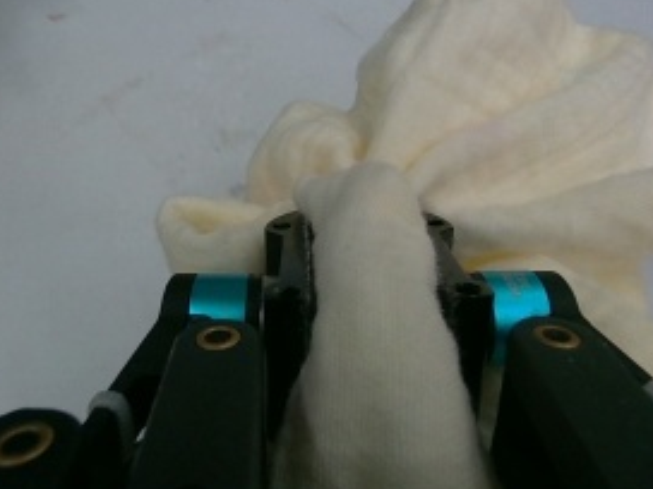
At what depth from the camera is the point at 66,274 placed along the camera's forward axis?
0.204 meters

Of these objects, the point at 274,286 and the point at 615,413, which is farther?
the point at 274,286

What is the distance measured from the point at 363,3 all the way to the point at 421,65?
15.9 centimetres

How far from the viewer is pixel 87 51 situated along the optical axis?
28.1 cm

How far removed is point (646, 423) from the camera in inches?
2.18

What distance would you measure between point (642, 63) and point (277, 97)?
149mm

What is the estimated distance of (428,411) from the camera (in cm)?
7.2

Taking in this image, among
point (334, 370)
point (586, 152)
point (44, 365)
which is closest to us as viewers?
point (334, 370)

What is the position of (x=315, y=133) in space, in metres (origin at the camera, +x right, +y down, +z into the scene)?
(-0.003, -0.034, 0.158)

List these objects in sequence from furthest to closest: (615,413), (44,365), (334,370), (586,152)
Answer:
(44,365)
(586,152)
(334,370)
(615,413)

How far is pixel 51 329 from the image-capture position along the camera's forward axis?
0.628ft

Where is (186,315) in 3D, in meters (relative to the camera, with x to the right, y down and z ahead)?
(-0.022, 0.011, 0.081)

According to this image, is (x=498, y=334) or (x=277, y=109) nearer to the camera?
(x=498, y=334)

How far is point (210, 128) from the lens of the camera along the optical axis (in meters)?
0.240

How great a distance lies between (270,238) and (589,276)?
95 millimetres

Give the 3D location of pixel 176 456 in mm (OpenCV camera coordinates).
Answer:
(-15, 21, 50)

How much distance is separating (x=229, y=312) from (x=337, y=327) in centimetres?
1.7

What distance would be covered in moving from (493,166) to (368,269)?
7.3 cm

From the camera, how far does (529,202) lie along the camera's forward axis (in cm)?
14.2

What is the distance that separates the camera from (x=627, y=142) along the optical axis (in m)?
0.149

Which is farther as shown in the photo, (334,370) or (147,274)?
(147,274)

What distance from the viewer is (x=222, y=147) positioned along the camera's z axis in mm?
233

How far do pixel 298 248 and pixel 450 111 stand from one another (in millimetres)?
71
